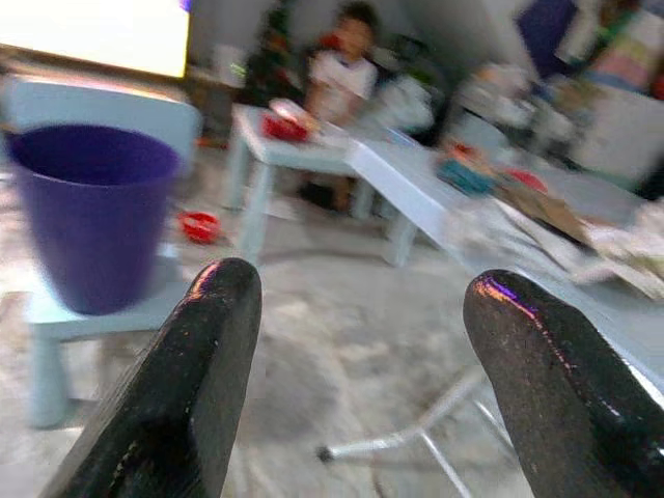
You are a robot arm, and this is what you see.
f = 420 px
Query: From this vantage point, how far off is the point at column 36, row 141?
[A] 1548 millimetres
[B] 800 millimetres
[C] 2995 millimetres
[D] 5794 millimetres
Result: B
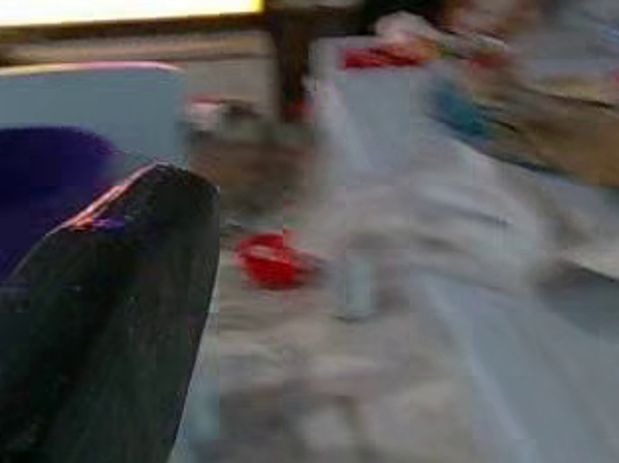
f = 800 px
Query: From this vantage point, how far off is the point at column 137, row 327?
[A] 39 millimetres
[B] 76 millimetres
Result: B
